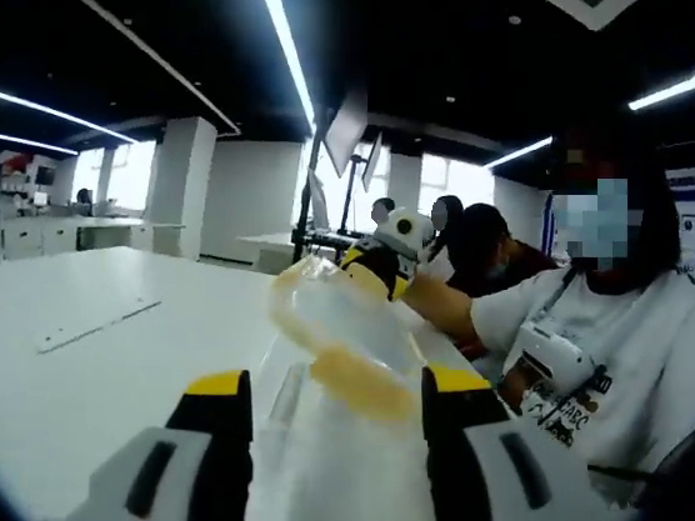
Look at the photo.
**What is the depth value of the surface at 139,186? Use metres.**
4.057 m.

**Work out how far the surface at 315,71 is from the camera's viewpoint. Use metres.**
2.720 m.

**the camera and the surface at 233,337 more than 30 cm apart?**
Yes.

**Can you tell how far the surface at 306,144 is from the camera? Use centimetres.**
459.2 cm.

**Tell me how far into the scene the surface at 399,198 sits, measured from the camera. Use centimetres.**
500.3 cm.

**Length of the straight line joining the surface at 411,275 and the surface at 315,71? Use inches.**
133.9 in.

